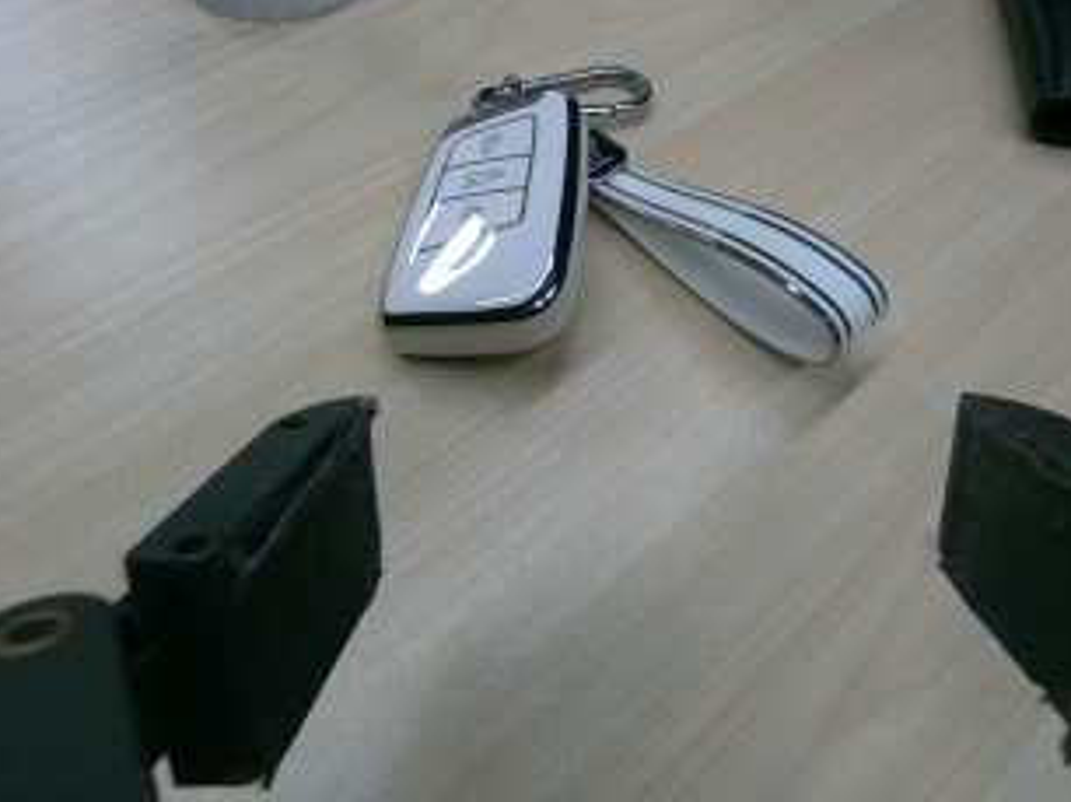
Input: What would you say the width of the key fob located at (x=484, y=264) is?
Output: 3.6 centimeters or so.
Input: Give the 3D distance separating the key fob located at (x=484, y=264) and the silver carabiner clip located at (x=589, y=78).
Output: Approximately 9.4 centimeters.
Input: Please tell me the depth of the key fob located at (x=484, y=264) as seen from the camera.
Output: Estimated at 15.0 centimeters.
